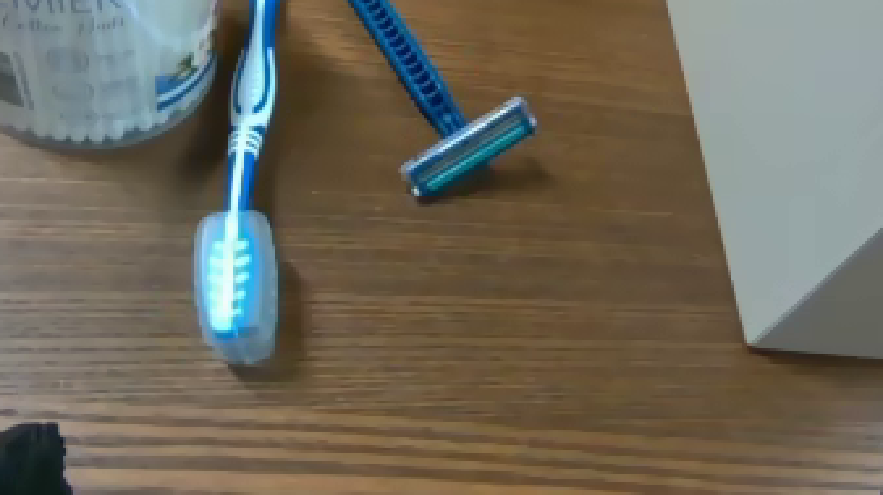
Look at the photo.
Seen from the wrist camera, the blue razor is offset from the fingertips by 19 mm left.
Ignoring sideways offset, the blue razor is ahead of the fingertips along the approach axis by 194 mm.
